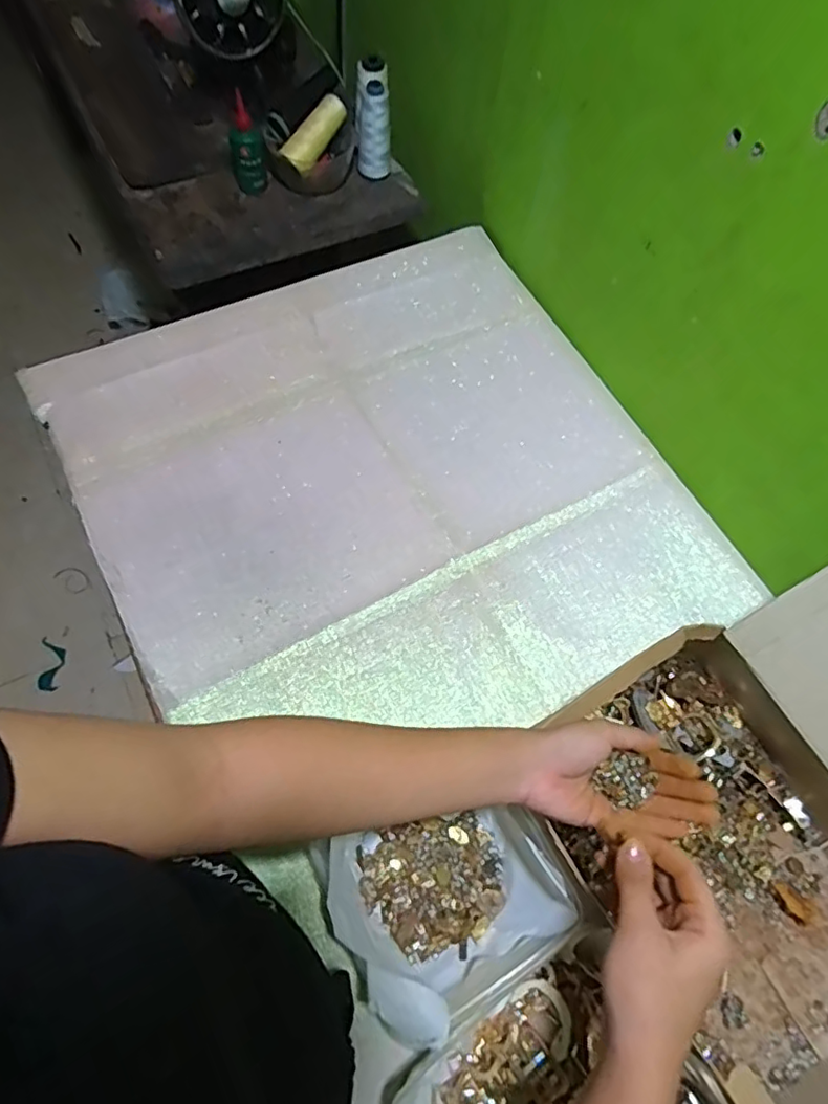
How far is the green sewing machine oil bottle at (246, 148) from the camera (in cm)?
78.7
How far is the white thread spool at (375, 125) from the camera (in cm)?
82.4
